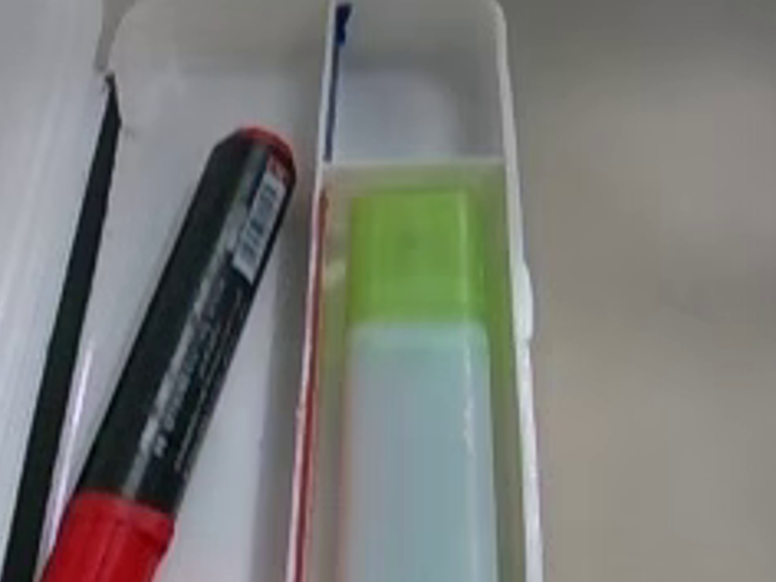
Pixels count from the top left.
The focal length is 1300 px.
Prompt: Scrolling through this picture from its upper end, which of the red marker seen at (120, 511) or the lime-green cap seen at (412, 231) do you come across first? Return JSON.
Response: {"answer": "the lime-green cap"}

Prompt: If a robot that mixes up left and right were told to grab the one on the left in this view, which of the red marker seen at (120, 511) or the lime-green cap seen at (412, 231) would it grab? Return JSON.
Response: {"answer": "the lime-green cap"}

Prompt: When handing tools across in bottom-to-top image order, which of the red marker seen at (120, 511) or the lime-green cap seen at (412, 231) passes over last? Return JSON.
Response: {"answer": "the lime-green cap"}

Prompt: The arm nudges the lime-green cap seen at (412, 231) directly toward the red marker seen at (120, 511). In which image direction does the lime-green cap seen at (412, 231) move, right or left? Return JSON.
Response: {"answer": "left"}

